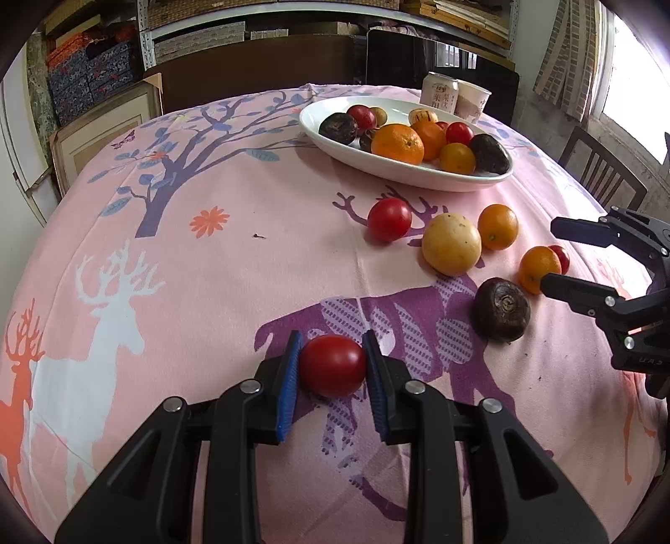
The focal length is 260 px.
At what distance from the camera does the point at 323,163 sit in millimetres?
235

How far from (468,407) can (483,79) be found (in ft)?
4.893

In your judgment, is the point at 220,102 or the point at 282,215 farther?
the point at 220,102

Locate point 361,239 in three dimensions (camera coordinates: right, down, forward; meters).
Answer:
(0.020, -0.024, 0.173)

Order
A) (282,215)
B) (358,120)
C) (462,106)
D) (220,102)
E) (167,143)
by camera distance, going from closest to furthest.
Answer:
(282,215) < (358,120) < (167,143) < (462,106) < (220,102)

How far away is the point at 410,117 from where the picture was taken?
0.946ft

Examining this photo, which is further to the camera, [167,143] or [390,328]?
[167,143]

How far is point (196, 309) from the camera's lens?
0.447 ft

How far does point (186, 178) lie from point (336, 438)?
0.260m

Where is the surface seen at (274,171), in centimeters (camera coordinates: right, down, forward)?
(-5.4, -9.8, 22.4)

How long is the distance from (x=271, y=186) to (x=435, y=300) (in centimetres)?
15.9

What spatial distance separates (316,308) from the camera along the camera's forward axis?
0.466 feet

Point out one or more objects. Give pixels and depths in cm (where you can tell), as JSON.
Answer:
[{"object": "red tomato", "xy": [333, 366], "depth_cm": 9.7}, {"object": "curtain", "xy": [574, 55]}, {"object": "window", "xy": [637, 59]}, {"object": "white dish", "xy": [419, 178], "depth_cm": 18.4}]

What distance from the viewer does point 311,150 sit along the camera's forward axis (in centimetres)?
25.6

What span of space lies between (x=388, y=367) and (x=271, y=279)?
0.091 metres

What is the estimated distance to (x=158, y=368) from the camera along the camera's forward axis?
0.366ft

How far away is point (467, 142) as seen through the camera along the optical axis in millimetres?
210

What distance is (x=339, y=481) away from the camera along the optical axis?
8.7cm
